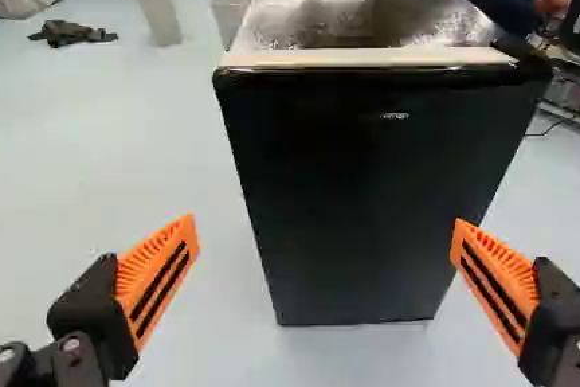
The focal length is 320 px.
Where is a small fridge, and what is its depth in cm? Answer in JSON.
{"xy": [379, 108], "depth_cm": 44.8}
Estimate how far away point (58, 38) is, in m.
2.478
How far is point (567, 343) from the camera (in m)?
0.105
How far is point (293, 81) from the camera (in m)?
0.429
